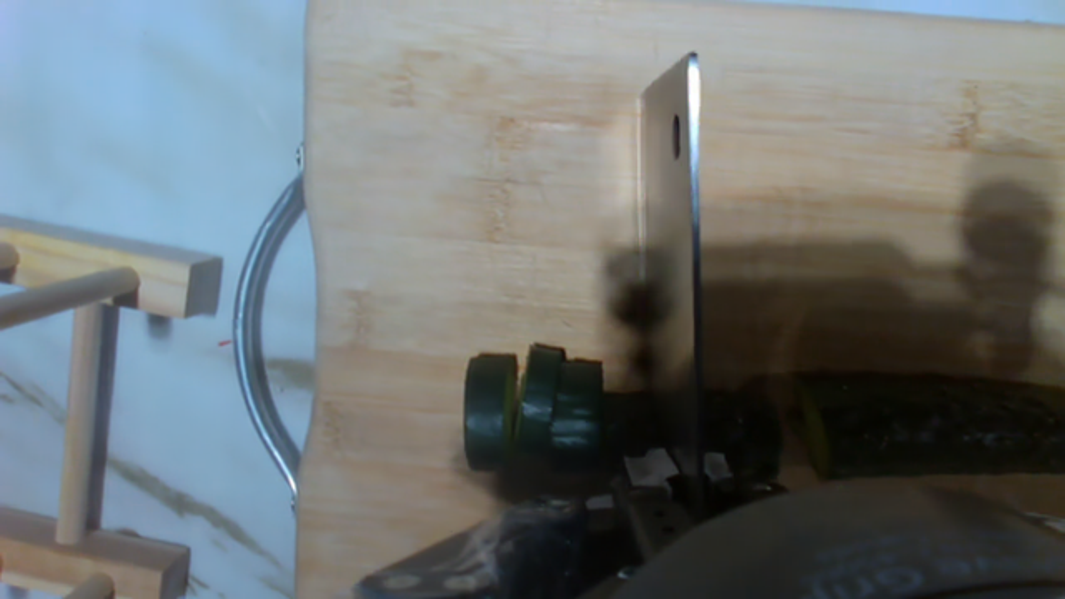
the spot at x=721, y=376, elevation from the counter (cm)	1.7
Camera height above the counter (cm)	26.0
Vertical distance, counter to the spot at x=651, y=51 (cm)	1.9
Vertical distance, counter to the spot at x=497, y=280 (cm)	1.8
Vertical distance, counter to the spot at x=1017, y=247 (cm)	1.7
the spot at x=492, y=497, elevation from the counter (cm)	1.7
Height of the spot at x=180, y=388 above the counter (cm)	0.0
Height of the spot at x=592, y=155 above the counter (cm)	1.8
